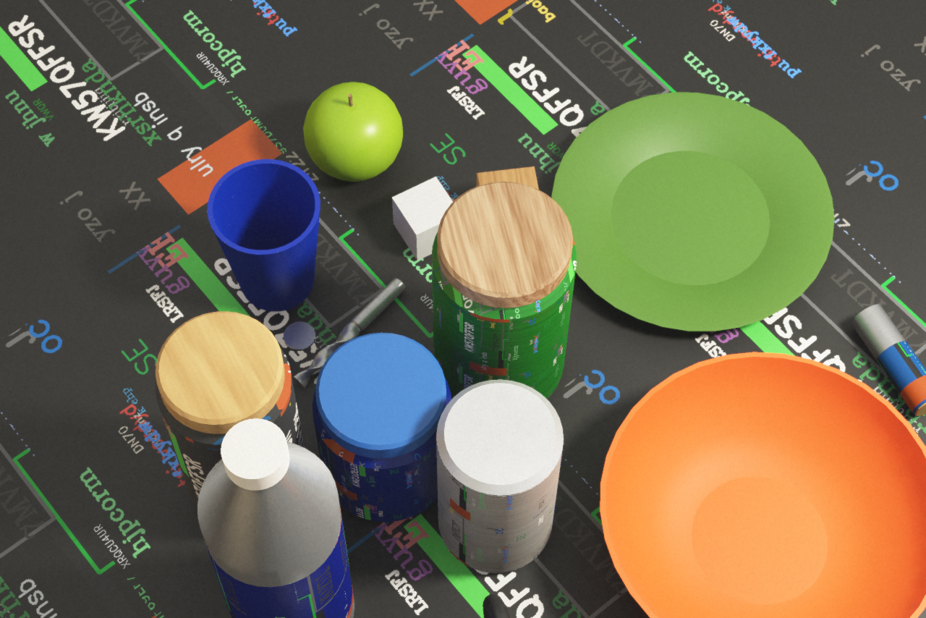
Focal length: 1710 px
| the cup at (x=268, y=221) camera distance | 1.05 metres |
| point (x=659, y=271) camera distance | 1.07 metres |
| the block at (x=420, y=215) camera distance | 1.06 metres |
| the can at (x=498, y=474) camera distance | 0.87 metres |
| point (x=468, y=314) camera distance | 0.92 metres |
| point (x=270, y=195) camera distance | 1.03 metres |
